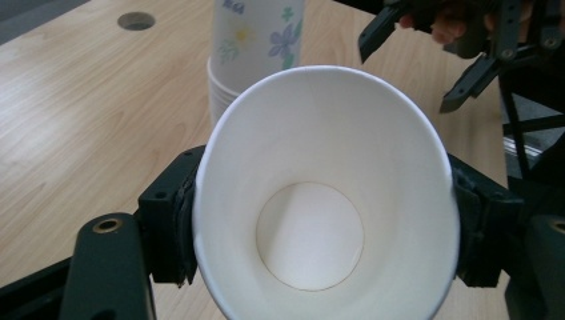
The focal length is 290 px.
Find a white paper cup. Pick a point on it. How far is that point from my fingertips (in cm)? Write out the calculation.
Where the fingertips would meet: at (307, 179), depth ≈ 11.4 cm
White paper cup: at (327, 218), depth ≈ 13.0 cm
Ahead = object depth - fingertip depth = 13.0 - 11.4 = 1.6 cm
Right of the fingertips ≈ 1.0 cm
Down from the fingertips ≈ 1.8 cm
Distance = √(ahead² + right² + down²) = √(1.6² + 1.0² + 1.8²) = 2.6 cm
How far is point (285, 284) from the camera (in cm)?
11.4
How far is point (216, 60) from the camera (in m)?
0.201
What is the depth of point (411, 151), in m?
0.087
